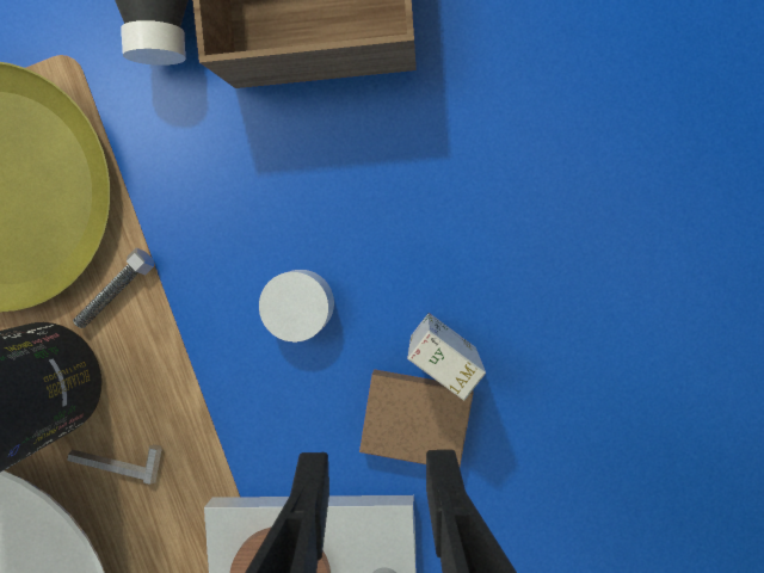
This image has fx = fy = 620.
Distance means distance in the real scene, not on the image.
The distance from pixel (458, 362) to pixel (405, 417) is 6.8 centimetres.
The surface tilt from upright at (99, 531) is 90 degrees.
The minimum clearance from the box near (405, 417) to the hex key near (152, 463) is 11.4 centimetres.
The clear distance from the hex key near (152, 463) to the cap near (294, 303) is 9.8 centimetres.
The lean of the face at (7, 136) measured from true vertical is 90 degrees.
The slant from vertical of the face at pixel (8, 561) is 90 degrees.
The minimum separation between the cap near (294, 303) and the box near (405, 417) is 3.6 centimetres.
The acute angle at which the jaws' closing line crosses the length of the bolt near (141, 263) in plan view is 43 degrees.
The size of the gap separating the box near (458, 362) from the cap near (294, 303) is 4.5 centimetres.
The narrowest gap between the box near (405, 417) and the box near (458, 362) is 0.7 centimetres.
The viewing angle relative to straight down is 7 degrees.
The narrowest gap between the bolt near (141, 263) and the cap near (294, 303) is 6.4 centimetres.
